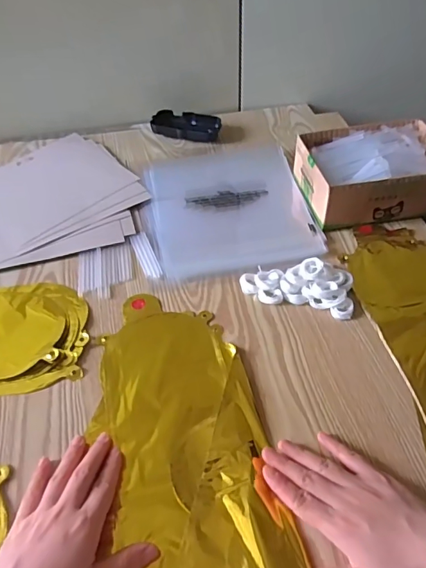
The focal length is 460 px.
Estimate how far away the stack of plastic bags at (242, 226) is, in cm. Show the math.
Opposite edges: (150, 225), (303, 198)
True span ≈ 21.5 cm
Apparent span = √((303 - 150)² + (225 - 198)²) = 155 px
Distance from the camera = focal length × true span / apparent span = 460 × 21.5 / 155 = 63.8 cm
